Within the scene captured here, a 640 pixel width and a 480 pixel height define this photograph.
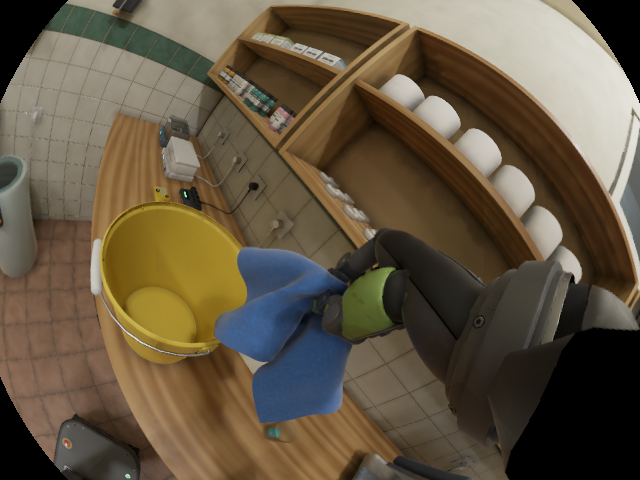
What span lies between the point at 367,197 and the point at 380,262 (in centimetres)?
53.2

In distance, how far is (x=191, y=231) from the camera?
392 mm

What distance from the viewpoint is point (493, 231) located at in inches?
15.71

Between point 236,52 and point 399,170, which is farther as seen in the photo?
point 236,52

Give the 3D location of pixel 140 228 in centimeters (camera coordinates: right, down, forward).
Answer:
(-33.9, -2.2, 29.4)

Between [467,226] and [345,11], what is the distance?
2.728ft

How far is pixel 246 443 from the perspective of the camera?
0.985 ft

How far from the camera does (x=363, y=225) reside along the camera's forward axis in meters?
0.529

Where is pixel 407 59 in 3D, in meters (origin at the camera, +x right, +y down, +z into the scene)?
(0.256, -0.528, 0.414)

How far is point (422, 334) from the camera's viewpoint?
60 millimetres

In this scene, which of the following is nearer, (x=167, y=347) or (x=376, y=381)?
(x=167, y=347)

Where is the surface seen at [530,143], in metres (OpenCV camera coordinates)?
(0.563, -0.258, 0.312)

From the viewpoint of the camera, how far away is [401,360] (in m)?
0.561

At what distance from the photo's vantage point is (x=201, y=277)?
0.440m

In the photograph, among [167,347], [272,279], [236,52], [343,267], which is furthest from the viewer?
[236,52]

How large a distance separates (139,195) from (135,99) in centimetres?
75.9

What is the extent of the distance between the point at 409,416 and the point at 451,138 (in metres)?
0.947

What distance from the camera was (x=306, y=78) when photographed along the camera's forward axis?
2.388 ft

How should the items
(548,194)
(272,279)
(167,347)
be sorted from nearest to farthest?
(272,279), (167,347), (548,194)

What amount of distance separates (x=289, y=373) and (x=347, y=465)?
2.132 feet

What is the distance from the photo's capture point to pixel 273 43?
616 mm

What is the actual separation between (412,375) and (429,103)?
781mm

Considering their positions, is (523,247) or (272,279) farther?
(523,247)
